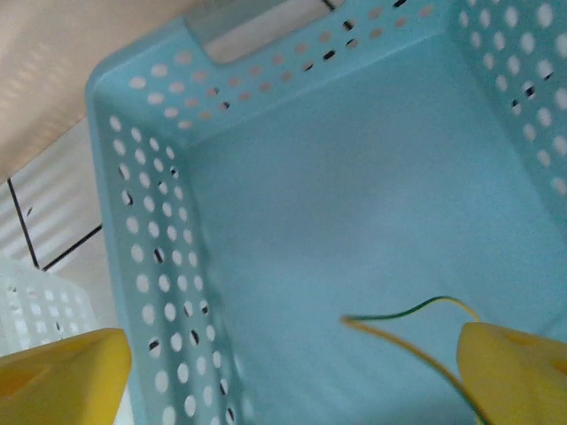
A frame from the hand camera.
Projected onto the approach axis, the distance from the fingertips to the blue basket near 159,257 comes to 9 cm.
The lateral offset of the blue basket near 159,257 from the gripper fingertips is 7 cm to the left.
